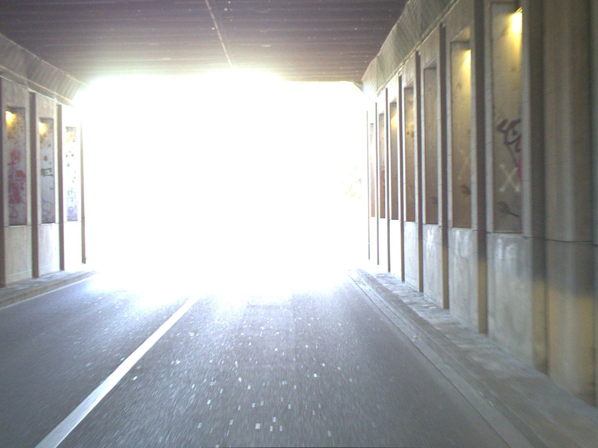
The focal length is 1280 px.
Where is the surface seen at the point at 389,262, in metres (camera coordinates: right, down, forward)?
(2.09, 0.89, 29.60)

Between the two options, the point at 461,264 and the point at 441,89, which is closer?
the point at 461,264

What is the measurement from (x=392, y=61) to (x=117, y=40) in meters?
5.86

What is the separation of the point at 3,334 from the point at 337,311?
5317 mm

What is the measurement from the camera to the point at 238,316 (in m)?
17.7

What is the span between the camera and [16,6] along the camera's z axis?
20.2m

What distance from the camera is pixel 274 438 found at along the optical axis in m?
8.49

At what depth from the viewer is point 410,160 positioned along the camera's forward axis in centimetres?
2338

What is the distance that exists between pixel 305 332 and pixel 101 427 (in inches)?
274

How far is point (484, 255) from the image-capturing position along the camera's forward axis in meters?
14.2

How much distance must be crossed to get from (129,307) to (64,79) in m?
9.98

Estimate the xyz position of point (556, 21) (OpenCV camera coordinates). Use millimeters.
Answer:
(2065, -1621, 10273)

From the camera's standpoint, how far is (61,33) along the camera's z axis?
867 inches

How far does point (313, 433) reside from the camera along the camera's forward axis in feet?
28.4

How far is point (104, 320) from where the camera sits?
677 inches

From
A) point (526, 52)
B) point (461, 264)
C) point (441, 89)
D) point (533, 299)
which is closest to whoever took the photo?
point (533, 299)

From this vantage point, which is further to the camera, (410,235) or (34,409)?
(410,235)

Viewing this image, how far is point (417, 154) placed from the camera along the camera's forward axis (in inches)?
877

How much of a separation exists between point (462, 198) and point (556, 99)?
593 centimetres

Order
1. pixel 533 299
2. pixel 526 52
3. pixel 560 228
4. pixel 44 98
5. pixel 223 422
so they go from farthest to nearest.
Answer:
pixel 44 98
pixel 526 52
pixel 533 299
pixel 560 228
pixel 223 422

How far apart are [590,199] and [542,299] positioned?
1.82 m

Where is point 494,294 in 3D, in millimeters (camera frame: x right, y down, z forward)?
(2133, 767, 13979)

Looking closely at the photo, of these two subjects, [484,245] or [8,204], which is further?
[8,204]
